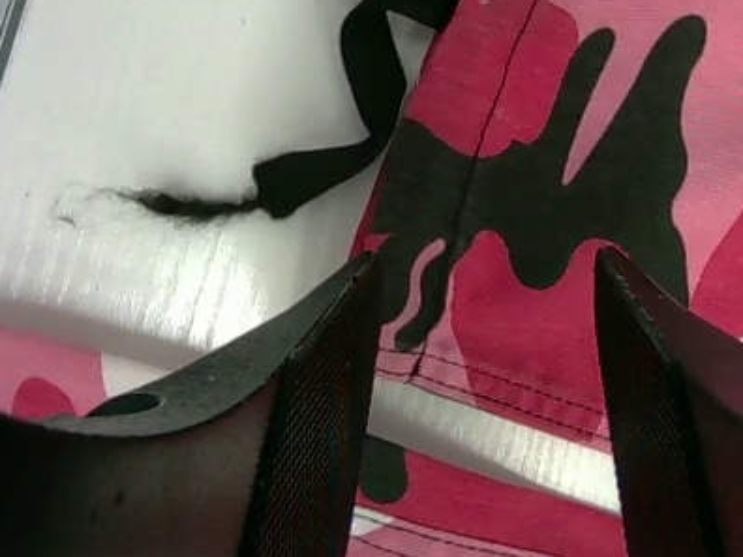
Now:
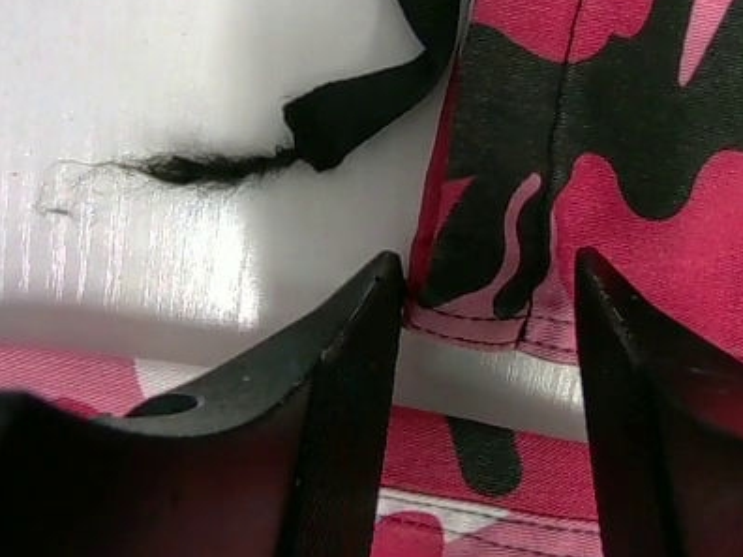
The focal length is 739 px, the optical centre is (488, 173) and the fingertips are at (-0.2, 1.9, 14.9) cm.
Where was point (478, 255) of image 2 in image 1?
[387, 297]
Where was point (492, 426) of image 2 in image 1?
[386, 441]
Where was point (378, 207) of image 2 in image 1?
[311, 255]
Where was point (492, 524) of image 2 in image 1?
[378, 528]
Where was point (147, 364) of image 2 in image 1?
[112, 362]
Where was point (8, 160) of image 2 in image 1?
[24, 183]
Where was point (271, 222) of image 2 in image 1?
[228, 256]
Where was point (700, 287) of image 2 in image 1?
[569, 349]
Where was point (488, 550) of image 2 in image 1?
[372, 553]
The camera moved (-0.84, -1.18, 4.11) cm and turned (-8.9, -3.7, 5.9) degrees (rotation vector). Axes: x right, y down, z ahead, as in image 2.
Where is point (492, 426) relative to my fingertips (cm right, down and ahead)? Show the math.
Same point in image 1: (386, 441)
Lens distortion: small
Without the rotation = (386, 441) rotated by (8.9, 3.7, -5.9) degrees = (459, 322)
Disparity in y = 322 − 426 = -104 px
Pixels from centre = 322 − 173 = 149 px
Depth = (focal length × move down − pixels from centre × move ahead) / disparity = (739 × (-1.18) − 149 × 4.11) / (-104) = (-872.02 − 612.39) / (-104) = -1484.41 / (-104) = 14.3 cm
Right of the camera = (x − centre x) × depth / focal length = (492 − 488) × 14.3 / 739 = 0.1 cm
Down from the camera = (y − centre y) × depth / focal length = (426 − 173) × 14.3 / 739 = 4.9 cm
Offset = (right, down, depth) − fingertips = (0.1, 4.9, 14.3) − (-0.2, 1.9, 14.9) = (0.3, 3.0, -0.6) cm
Between the fingers? maybe
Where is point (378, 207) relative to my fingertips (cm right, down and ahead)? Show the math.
Same point in image 1: (311, 255)
Lens distortion: small
Without the rotation = (311, 255) rotated by (8.9, 3.7, -5.9) degrees = (365, 155)
Disparity in y = 155 − 207 = -52 px
Pixels from centre = 155 − 173 = -18 px
Depth = (focal length × move down − pixels from centre × move ahead) / disparity = (739 × (-1.18) − (-18) × 4.11) / (-52) = (-872.02 − (-73.98)) / (-52) = -798.04 / (-52) = 15.3 cm
Right of the camera = (x − centre x) × depth / focal length = (378 − 488) × 15.3 / 739 = -2.3 cm
Down from the camera = (y − centre y) × depth / focal length = (207 − 173) × 15.3 / 739 = 0.7 cm
Offset = (right, down, depth) − fingertips = (-2.3, 0.7, 15.3) − (-0.2, 1.9, 14.9) = (-2.1, -1.2, 0.4) cm
Between the fingers? maybe
